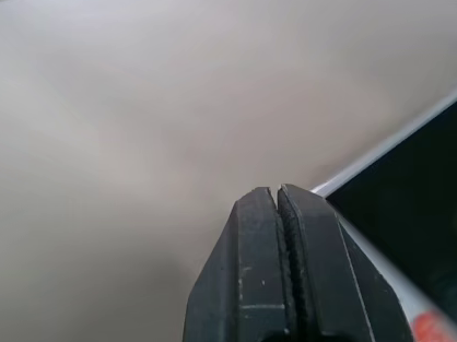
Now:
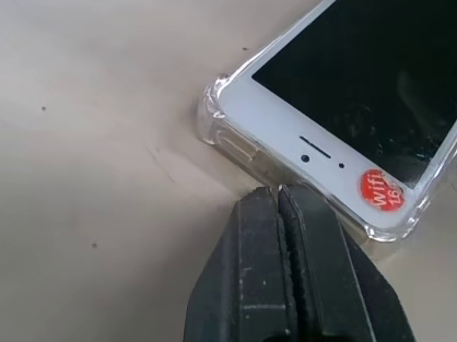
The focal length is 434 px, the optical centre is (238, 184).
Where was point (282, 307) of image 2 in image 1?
on the gripper
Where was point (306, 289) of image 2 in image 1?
on the gripper
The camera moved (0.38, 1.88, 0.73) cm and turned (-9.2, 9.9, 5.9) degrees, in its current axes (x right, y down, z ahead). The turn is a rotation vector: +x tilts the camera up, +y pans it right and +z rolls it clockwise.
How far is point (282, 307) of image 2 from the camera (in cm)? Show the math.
Same point in image 1: it moves with the camera, so can't triangulate
Estimated depth: about 5.9 cm
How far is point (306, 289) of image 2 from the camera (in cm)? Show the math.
Same point in image 1: it moves with the camera, so can't triangulate
Estimated depth: about 6.2 cm
